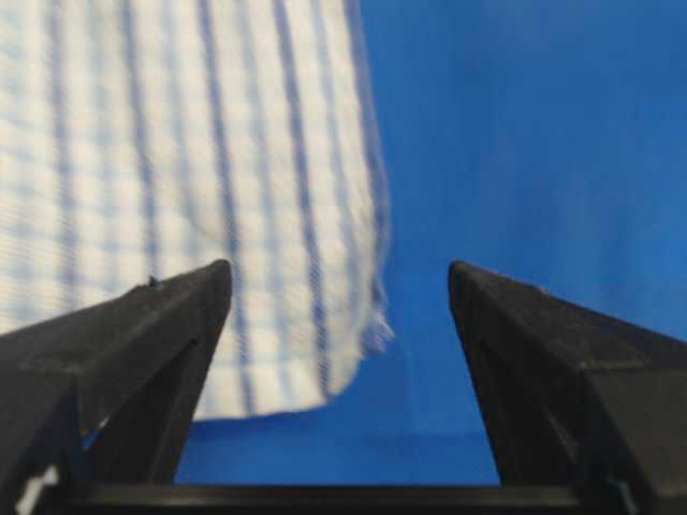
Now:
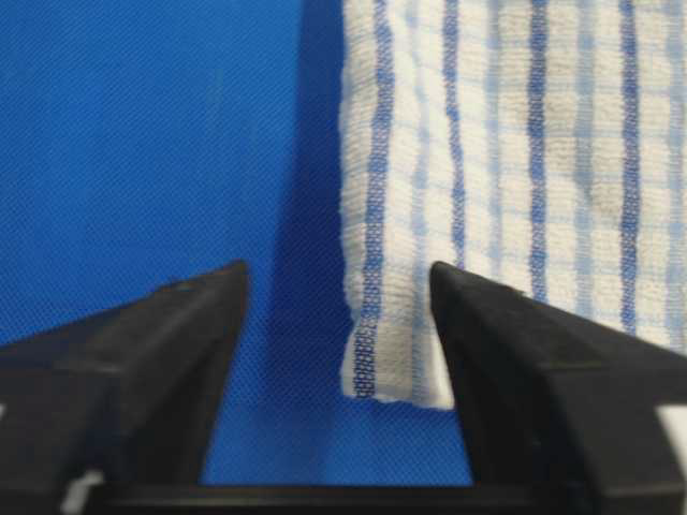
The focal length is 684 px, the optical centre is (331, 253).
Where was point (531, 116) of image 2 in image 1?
[144, 164]
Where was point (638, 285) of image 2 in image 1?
[248, 297]
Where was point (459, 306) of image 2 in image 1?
on the gripper
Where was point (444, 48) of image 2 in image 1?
[57, 115]
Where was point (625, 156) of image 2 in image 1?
[222, 189]
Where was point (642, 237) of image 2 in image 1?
[244, 254]
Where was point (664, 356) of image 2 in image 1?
on the gripper
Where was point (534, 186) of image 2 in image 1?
[150, 222]
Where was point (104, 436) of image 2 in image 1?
on the gripper
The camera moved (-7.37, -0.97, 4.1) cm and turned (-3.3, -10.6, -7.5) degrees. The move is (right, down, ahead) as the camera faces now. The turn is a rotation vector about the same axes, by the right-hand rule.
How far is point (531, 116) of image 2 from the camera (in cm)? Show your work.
Match in image 1: (144, 164)
Lens distortion: small
With the camera's turn undone = (144, 164) rotated by (3.3, 10.6, 7.5) degrees = (289, 112)
Parallax in x = 289 − 531 = -242 px
Pixels from centre = 289 − 331 = -42 px
Depth = (focal length × move right − pixels from centre × move ahead) / parallax = (684 × (-7.37) − (-42) × 4.1) / (-242) = (-5041.08 − (-172.2)) / (-242) = -4868.88 / (-242) = 20.1 cm
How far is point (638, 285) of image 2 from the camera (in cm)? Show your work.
Match in image 1: (248, 297)
Lens distortion: small
With the camera's turn undone = (248, 297) rotated by (3.3, 10.6, 7.5) degrees = (372, 255)
Parallax in x = 372 − 638 = -266 px
Pixels from centre = 372 − 331 = 41 px
Depth = (focal length × move right − pixels from centre × move ahead) / parallax = (684 × (-7.37) − 41 × 4.1) / (-266) = (-5041.08 − 168.1) / (-266) = -5209.18 / (-266) = 19.6 cm
